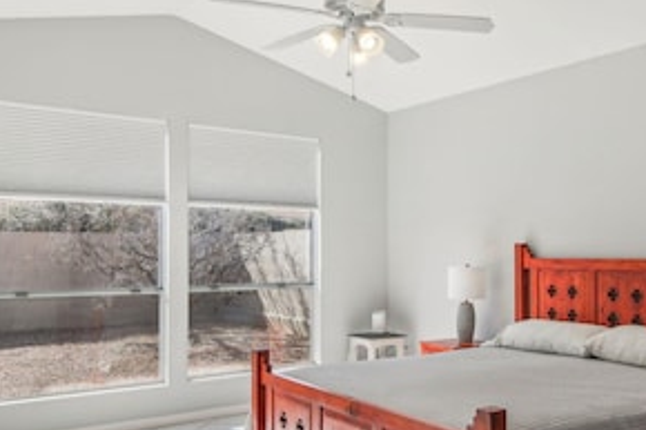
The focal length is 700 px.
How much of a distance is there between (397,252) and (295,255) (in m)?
0.93

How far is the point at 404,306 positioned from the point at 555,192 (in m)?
2.05

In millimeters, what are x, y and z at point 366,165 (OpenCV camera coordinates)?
(435, -449, 6582)

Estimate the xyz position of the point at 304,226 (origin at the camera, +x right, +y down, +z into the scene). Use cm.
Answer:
(-13, 11, 639)

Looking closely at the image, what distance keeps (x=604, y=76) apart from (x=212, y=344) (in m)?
3.66

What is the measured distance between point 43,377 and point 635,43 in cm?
464

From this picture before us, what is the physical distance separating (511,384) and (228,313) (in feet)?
10.4

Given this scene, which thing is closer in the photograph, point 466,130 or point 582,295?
point 582,295

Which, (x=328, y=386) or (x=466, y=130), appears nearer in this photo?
(x=328, y=386)

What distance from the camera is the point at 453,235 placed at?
5785 mm

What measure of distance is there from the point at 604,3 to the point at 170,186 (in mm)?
3436

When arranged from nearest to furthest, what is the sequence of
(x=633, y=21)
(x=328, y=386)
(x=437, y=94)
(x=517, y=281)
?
(x=328, y=386), (x=633, y=21), (x=517, y=281), (x=437, y=94)

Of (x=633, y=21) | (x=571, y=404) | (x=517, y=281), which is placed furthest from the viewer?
(x=517, y=281)

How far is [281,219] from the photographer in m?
6.28

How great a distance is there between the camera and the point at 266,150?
6152mm

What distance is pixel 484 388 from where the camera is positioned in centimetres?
320

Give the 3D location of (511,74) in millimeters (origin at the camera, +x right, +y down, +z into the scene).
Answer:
(1431, -1061, 5177)

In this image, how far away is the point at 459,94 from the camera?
227 inches

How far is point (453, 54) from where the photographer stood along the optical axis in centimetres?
512

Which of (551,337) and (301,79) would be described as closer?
(551,337)

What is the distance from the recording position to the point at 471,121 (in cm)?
565

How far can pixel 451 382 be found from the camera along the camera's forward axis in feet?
11.1

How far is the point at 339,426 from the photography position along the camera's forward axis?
3183 millimetres
